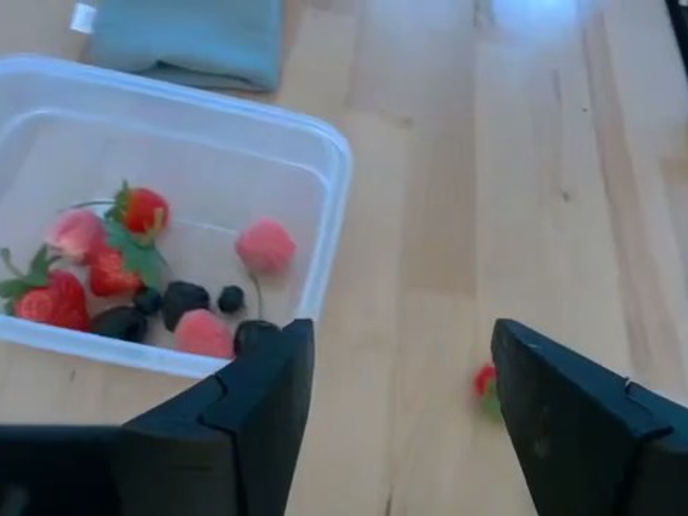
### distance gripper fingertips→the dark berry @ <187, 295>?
16.0 cm from the fingertips.

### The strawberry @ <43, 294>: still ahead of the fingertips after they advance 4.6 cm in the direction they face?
Yes.

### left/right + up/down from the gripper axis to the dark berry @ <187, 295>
In the end effector's frame, pointing the fingers straight at the dark berry @ <187, 295> calls for a shift of 9.7 cm to the left and 4.2 cm down.

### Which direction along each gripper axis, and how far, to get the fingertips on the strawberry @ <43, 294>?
Move 16.0 cm to the left, 3.5 cm down and 10.5 cm forward.

